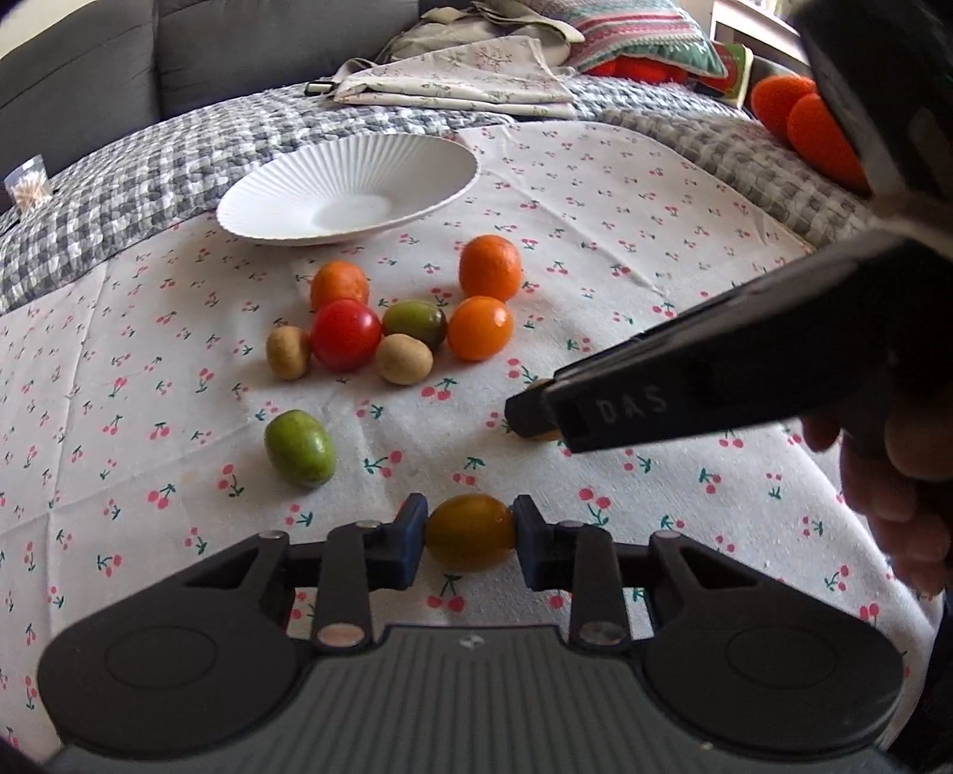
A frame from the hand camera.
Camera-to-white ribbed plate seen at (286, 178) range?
350 mm
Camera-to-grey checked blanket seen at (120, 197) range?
327 mm
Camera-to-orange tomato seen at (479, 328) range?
223 mm
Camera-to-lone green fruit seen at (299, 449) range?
175 mm
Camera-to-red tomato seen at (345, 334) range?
218 mm
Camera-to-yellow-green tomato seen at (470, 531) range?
136 mm
